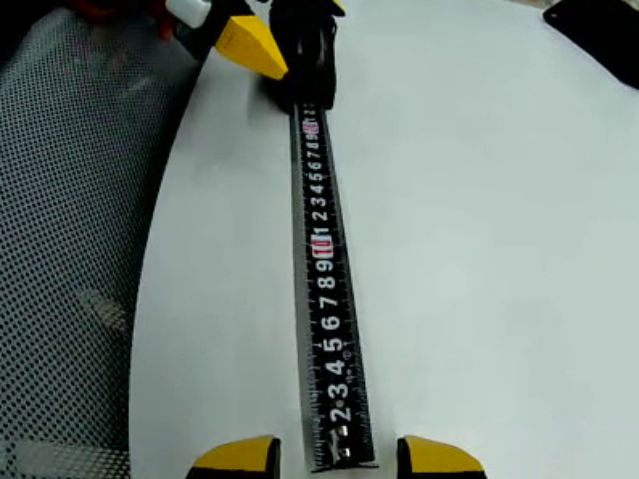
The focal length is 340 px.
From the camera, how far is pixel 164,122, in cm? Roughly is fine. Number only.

28

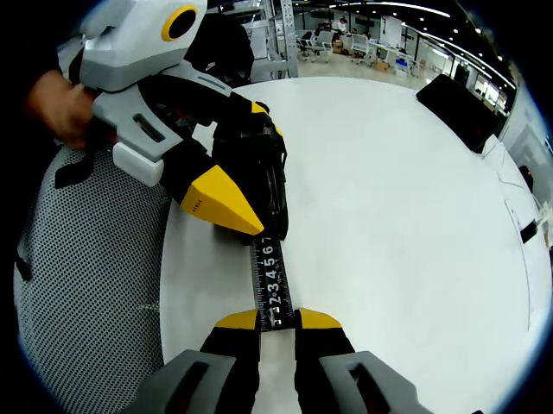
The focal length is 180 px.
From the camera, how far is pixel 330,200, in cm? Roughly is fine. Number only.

17

